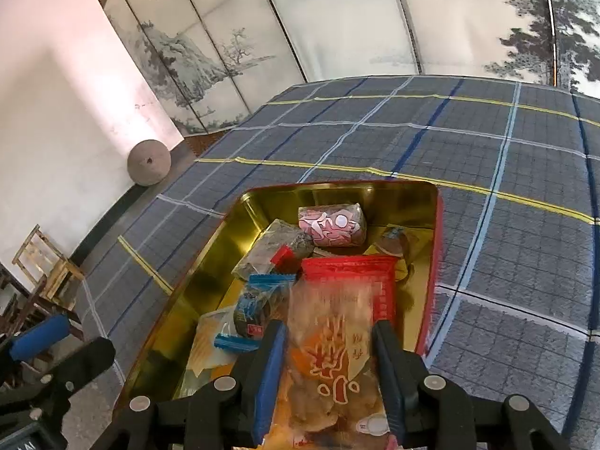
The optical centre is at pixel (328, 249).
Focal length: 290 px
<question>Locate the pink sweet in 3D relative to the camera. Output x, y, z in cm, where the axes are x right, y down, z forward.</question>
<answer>(0.1, -2.1, 21.7)</answer>
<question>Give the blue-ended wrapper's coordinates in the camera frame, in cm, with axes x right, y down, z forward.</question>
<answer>(-4.3, 2.9, 17.5)</answer>
